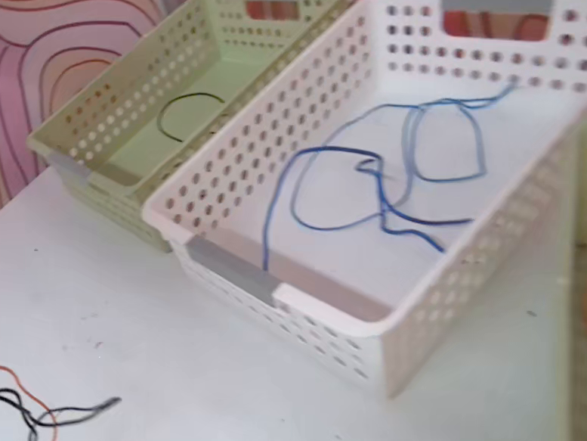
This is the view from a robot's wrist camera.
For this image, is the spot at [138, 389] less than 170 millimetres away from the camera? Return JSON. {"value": false}
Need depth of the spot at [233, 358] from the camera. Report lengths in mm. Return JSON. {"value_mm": 372}
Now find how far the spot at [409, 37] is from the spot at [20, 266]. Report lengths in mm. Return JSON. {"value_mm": 429}
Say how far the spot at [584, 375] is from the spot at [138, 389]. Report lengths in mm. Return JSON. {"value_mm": 273}
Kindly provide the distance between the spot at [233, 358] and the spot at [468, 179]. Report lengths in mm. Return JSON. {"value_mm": 216}
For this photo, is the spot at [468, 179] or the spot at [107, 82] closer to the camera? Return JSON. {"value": "spot at [468, 179]"}
